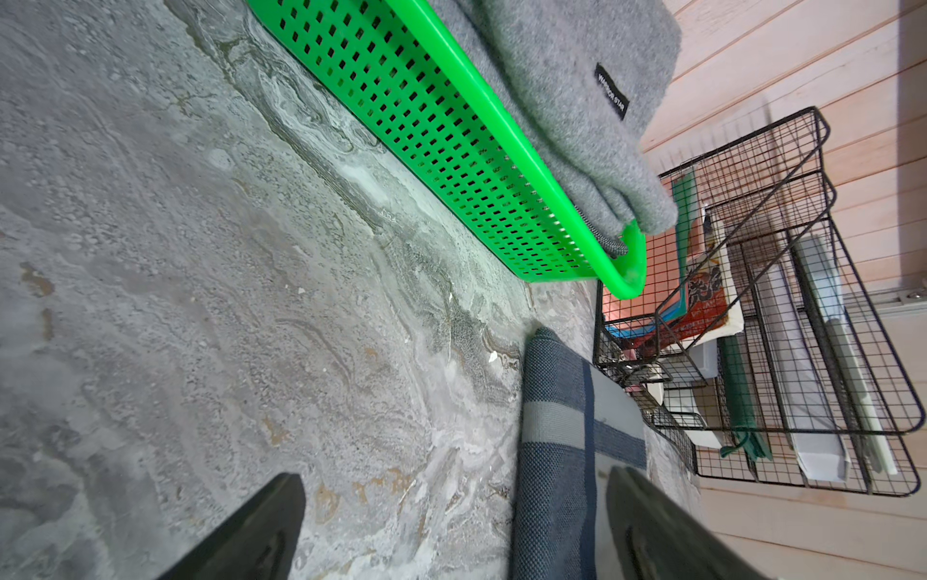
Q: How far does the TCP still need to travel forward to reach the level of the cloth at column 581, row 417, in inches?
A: Looks like 6.2 inches.
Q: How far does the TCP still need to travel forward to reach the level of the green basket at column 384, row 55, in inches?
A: Looks like 5.5 inches.
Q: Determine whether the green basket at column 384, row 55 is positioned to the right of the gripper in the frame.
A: No
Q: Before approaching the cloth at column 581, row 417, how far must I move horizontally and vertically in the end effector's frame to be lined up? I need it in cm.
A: Move the gripper 11.6 centimetres right and 14.2 centimetres down.
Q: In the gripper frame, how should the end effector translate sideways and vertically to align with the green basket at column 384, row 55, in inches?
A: Shift 1.4 inches left and 4.6 inches up.
